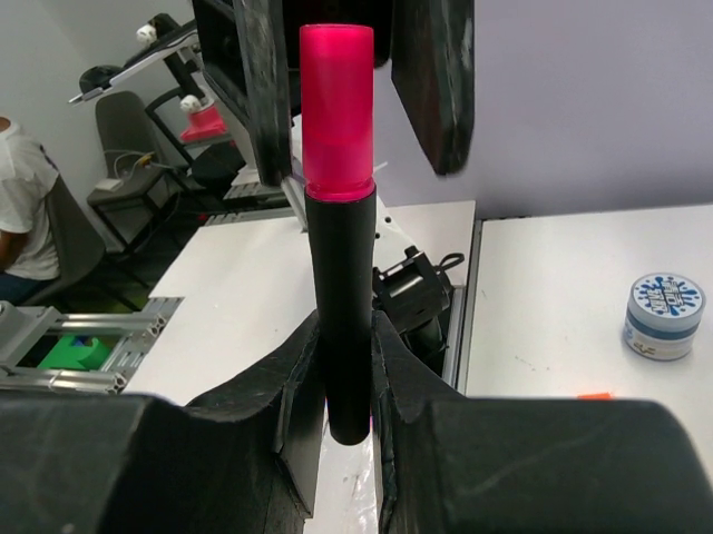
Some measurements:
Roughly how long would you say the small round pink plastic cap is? Around 3.4 cm long.
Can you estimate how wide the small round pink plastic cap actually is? My estimate is 1.4 cm.
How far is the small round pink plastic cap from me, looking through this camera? Somewhere near 8.1 cm.
